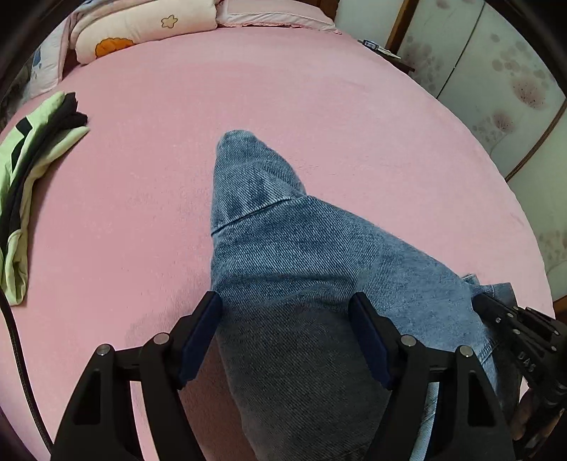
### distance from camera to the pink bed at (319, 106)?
24.1 centimeters

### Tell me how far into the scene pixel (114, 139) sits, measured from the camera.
16.6 centimeters

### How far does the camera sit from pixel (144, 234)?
12.6 centimeters

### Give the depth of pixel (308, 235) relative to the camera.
11.8 centimeters

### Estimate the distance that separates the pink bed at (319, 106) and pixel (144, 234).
24.8 centimeters

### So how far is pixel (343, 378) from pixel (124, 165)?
22.9 centimeters

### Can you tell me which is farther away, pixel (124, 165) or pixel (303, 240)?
pixel (124, 165)

